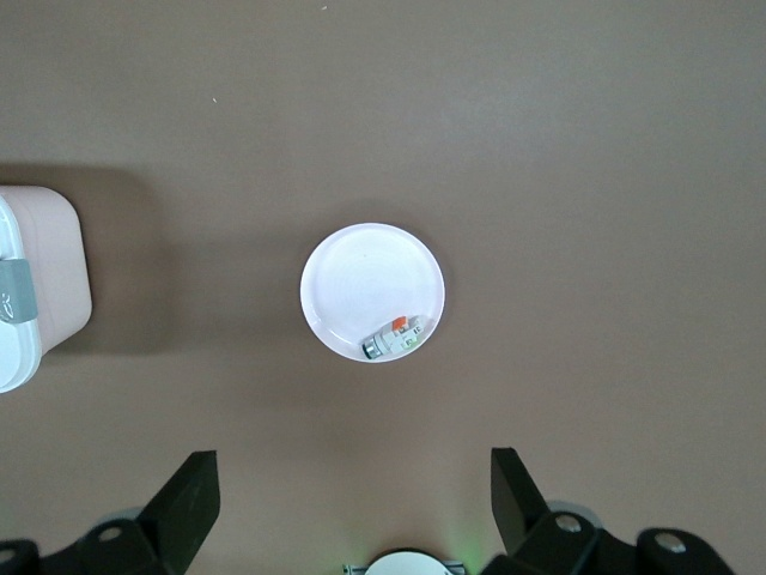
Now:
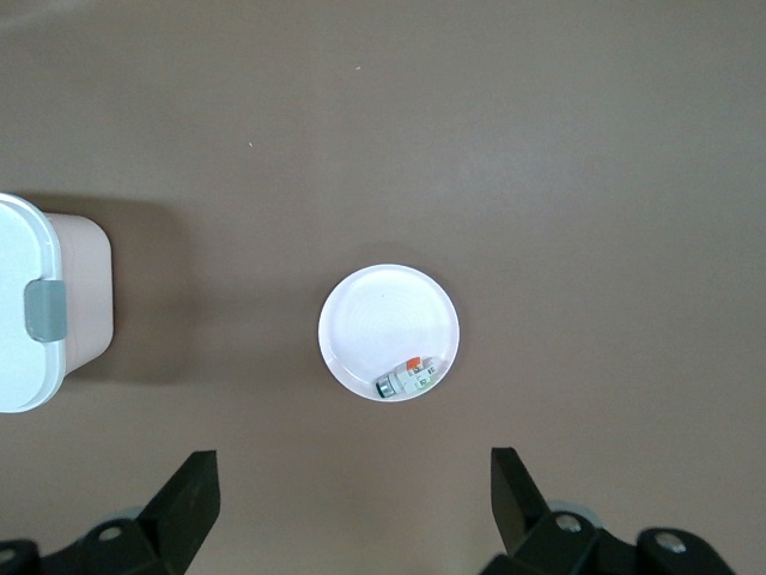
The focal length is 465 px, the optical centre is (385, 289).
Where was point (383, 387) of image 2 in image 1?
[369, 348]
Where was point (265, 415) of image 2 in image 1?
[253, 380]
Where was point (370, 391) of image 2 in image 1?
[356, 352]
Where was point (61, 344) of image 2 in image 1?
[34, 323]
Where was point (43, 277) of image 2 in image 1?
[4, 257]
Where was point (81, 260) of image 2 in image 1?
[46, 234]
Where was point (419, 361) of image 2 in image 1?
[405, 320]
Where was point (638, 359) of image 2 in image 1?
[628, 310]
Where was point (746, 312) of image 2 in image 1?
[740, 257]
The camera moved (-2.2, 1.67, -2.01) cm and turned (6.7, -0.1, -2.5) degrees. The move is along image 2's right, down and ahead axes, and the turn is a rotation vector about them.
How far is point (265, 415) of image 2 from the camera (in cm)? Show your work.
Same point in image 1: (253, 380)
Lens distortion: small
Corrected for the turn = (253, 380) rotated by (-6.7, 0.1, 2.5) degrees = (245, 432)
Parallax in x = 245 - 265 = -20 px
Pixels from centre = 245 - 385 = -140 px
Depth = (focal length * move right - pixels from centre * move ahead) / parallax = (465 * (-2.2) - (-140) * (-2.01)) / (-20) = (-1023 - 281.4) / (-20) = -1304.4 / (-20) = 65.2 cm
